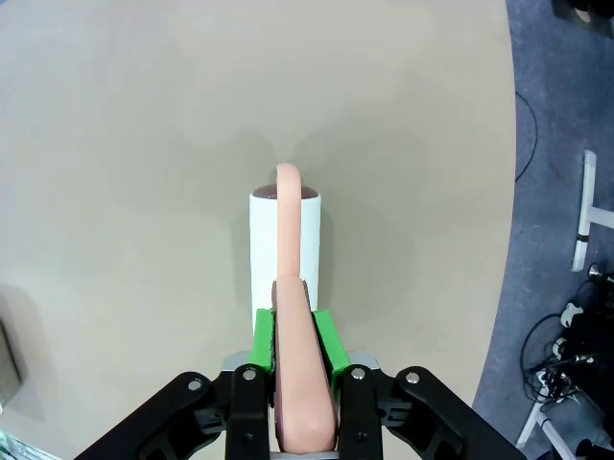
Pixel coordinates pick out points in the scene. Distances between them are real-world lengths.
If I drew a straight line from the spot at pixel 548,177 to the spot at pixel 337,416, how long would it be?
Estimated: 54.6 in.
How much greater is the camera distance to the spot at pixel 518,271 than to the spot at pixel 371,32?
Looks like 37.9 in.
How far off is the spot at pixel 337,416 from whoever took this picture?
Depth: 3.7 in.
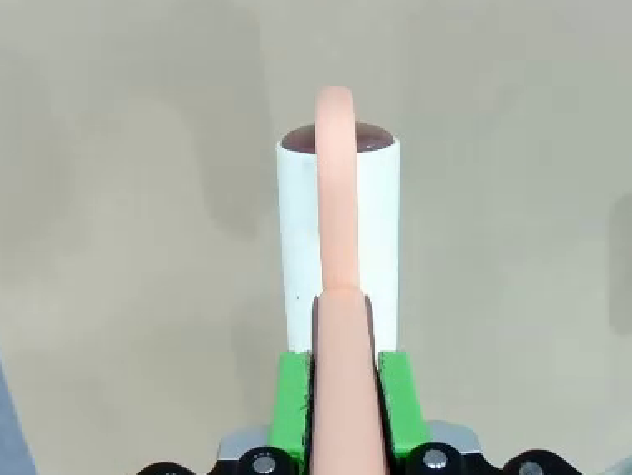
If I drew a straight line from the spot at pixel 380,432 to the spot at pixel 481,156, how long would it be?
Estimated: 12.8 in.
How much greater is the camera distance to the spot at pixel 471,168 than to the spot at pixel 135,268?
Looks like 2.7 in.
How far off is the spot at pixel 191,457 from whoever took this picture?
Depth: 14.5 in.
